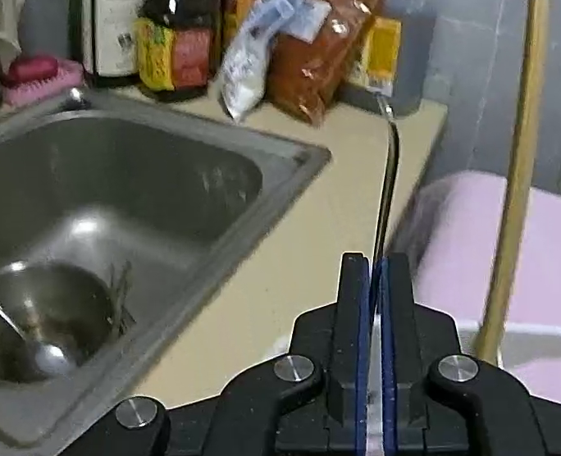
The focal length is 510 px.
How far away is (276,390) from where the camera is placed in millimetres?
79

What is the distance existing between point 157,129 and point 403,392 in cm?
51.3

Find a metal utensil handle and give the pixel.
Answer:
[388, 178]

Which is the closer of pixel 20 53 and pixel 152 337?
pixel 152 337

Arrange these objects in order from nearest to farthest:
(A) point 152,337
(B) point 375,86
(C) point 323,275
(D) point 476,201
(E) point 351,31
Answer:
(A) point 152,337 < (C) point 323,275 < (D) point 476,201 < (E) point 351,31 < (B) point 375,86

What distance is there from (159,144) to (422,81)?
34.2 centimetres

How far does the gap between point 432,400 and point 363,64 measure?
1.829 feet

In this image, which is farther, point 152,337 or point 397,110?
point 397,110

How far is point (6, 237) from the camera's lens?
510mm

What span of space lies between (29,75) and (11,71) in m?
0.03

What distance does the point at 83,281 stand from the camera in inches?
19.24

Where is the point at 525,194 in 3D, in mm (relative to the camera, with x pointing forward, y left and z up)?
(138, -73, 8)

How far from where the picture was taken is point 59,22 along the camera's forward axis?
0.62 m

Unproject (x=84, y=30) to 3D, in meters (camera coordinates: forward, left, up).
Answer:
(0.590, 0.266, 0.243)

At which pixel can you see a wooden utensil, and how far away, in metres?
(517, 178), 0.138 metres

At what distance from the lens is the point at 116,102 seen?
59.5cm

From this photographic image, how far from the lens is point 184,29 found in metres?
0.55

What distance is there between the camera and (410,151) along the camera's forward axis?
530mm

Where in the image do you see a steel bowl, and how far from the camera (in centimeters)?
[34, 321], 47.7 centimeters

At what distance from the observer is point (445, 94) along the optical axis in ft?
2.15

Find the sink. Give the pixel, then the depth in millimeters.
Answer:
(234, 153), 511 millimeters
